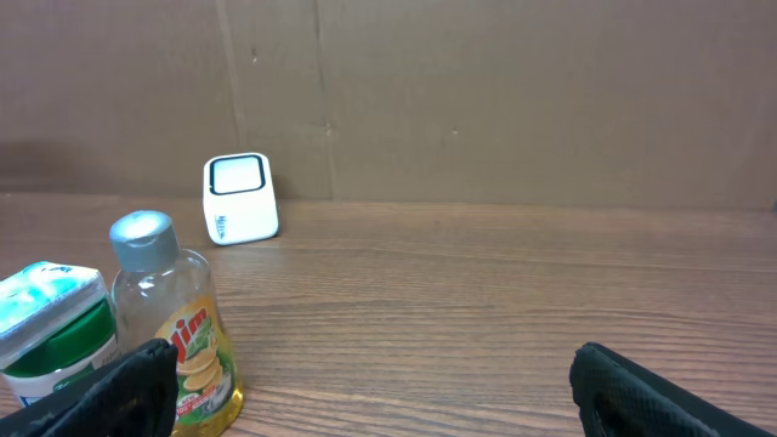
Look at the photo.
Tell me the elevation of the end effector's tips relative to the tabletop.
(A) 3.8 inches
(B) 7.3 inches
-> B
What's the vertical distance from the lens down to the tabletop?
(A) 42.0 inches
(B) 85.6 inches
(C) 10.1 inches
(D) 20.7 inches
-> C
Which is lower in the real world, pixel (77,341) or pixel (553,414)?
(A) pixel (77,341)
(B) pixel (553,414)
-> B
